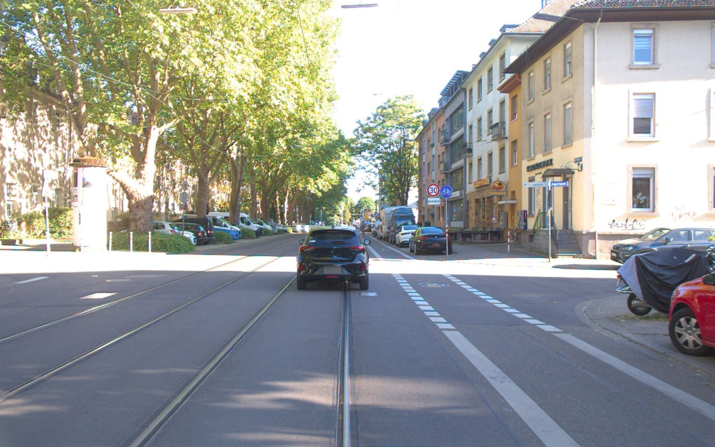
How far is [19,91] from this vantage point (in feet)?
106

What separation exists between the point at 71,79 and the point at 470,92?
33.3m

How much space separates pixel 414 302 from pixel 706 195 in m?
19.1

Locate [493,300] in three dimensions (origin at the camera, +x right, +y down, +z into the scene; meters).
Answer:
(2.90, 1.57, 12.99)

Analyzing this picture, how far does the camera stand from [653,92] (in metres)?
25.7

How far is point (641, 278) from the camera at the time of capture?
10433 mm

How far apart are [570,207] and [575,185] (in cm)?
150

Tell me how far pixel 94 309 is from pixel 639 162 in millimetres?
22504

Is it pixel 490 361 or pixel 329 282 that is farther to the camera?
pixel 329 282

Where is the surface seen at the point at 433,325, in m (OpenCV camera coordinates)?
(1.17, 1.50, 9.44)

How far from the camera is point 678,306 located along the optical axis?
25.8 feet

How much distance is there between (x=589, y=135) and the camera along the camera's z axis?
2591 centimetres

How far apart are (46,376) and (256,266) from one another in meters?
15.6

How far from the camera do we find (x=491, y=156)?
4694 cm

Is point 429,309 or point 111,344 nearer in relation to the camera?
point 111,344

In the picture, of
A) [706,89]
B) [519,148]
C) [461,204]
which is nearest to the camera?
[706,89]

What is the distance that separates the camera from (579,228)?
1043 inches

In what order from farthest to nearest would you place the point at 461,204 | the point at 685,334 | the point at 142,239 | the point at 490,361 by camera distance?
the point at 461,204, the point at 142,239, the point at 685,334, the point at 490,361

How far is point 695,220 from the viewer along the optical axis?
2558 cm

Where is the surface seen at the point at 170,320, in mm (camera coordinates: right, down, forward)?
(-2984, 1477, 9765)

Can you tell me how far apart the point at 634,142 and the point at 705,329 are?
20.4m

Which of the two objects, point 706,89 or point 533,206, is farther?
point 533,206

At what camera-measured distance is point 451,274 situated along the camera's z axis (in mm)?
18746
